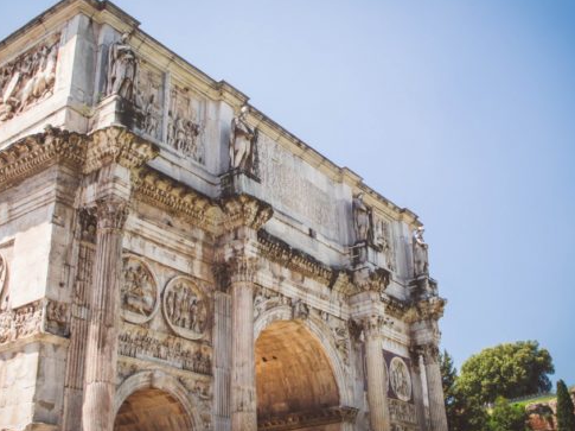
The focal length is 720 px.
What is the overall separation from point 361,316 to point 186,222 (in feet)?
21.1

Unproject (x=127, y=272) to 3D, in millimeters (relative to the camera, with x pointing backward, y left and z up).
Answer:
(-13539, 3021, -1075)

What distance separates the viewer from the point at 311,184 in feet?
67.1

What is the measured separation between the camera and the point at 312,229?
1955cm

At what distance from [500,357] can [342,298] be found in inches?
1682

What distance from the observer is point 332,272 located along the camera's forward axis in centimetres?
1928

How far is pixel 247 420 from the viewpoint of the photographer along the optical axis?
14.2 meters

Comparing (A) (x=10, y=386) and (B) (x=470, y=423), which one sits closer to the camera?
(A) (x=10, y=386)

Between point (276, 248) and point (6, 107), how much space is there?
6.86m

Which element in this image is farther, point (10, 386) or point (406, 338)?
point (406, 338)

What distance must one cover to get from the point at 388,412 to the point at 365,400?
2.26 ft

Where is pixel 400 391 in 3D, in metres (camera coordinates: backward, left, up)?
(-21.46, -3.33, -5.18)

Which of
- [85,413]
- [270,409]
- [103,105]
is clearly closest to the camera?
[85,413]

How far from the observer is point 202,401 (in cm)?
1428

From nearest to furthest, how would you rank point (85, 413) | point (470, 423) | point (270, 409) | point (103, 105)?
point (85, 413) < point (103, 105) < point (270, 409) < point (470, 423)

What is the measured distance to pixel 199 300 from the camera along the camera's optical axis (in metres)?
15.1

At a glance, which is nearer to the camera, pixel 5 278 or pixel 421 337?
pixel 5 278

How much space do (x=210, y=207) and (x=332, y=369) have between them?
5799 millimetres

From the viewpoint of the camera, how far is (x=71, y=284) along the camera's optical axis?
12.6 metres

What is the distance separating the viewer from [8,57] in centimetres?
1584

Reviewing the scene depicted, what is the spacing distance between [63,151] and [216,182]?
4.21m

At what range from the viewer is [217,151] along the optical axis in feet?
55.5

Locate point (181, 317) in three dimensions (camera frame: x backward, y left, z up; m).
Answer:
(-14.47, 2.12, -2.05)
